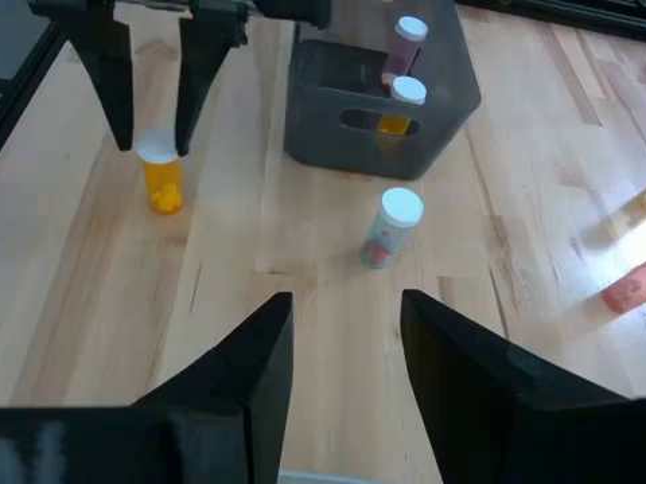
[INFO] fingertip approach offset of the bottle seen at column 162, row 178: 172 millimetres
